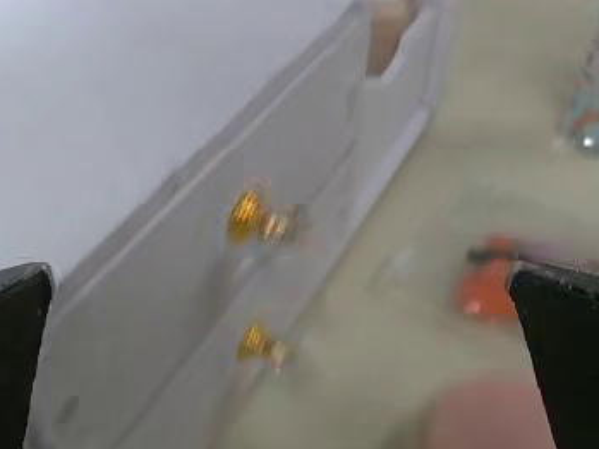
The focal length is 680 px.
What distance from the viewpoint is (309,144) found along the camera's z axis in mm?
199

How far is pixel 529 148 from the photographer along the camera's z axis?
35.7 cm

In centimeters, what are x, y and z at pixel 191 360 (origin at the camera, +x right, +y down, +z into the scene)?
(-2.8, 3.5, 17.4)

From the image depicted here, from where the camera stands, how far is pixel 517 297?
0.343 feet

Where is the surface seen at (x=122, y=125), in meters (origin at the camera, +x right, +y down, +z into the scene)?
(-0.041, -0.023, 0.155)

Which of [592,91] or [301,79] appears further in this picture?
[592,91]

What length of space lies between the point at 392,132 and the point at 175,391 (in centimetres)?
18.1

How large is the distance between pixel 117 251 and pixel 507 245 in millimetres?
214

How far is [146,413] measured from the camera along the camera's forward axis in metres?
0.16

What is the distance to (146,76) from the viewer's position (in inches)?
6.78

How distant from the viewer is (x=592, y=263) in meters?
0.30

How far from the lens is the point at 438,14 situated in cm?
32.5

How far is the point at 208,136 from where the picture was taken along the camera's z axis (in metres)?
0.15

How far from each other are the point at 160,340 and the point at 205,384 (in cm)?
4.0

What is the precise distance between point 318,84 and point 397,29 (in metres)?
0.13

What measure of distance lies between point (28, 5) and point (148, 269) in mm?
115

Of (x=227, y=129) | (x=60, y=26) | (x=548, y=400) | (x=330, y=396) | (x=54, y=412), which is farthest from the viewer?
(x=330, y=396)

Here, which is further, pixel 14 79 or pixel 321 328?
pixel 321 328

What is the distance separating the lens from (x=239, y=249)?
0.18 meters

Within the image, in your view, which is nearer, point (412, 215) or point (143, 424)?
point (143, 424)

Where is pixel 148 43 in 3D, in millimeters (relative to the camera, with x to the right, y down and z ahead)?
(-42, -51, 186)

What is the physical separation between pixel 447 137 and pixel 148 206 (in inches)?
10.05

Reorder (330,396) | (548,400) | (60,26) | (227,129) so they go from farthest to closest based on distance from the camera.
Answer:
(330,396)
(60,26)
(227,129)
(548,400)
